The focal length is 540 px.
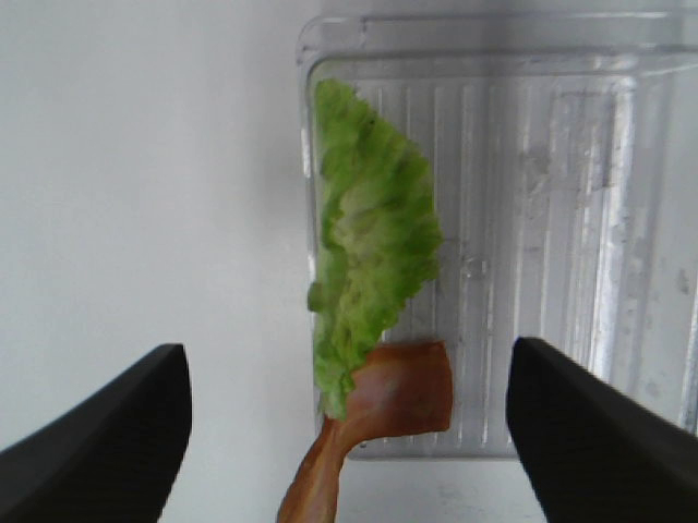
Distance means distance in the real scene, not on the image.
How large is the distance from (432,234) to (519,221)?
0.121 ft

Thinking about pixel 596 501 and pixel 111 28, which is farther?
pixel 111 28

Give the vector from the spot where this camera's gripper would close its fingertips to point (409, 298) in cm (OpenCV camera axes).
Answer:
(2.7, -0.6, 10.9)

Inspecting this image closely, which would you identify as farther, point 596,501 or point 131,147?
point 131,147

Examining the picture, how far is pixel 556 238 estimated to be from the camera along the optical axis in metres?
0.23

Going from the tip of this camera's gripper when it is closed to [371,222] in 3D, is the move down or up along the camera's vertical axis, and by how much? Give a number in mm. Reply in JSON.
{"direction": "up", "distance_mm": 38}

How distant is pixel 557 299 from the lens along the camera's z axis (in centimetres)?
23.3

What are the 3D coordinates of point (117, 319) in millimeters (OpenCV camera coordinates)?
(-100, 36, 237)

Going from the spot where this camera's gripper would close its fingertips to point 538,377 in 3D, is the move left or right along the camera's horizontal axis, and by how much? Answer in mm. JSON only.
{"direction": "right", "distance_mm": 37}

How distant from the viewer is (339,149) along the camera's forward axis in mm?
153

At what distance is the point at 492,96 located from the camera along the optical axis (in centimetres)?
21.3

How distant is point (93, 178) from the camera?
22.2 centimetres

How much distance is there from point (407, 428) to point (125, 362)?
0.13 metres

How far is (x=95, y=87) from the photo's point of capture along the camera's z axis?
0.21 metres

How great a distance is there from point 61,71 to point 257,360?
0.468 ft

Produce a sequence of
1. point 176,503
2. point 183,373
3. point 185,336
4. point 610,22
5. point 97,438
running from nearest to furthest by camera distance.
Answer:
point 97,438, point 183,373, point 610,22, point 185,336, point 176,503

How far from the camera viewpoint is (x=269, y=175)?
222 millimetres

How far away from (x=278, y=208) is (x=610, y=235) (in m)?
0.14

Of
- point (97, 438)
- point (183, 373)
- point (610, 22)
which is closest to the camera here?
point (97, 438)

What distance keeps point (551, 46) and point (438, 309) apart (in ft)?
0.38

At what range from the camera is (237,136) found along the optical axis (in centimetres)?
21.8

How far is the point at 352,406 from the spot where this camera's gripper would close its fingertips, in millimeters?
121

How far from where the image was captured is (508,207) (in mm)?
224

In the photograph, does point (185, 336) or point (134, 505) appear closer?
point (134, 505)

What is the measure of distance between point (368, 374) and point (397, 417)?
25 mm

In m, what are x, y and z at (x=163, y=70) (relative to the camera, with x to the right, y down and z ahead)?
(-0.072, -0.065, 0.212)

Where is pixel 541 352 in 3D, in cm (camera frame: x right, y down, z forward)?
(3.9, 2.3, 10.8)
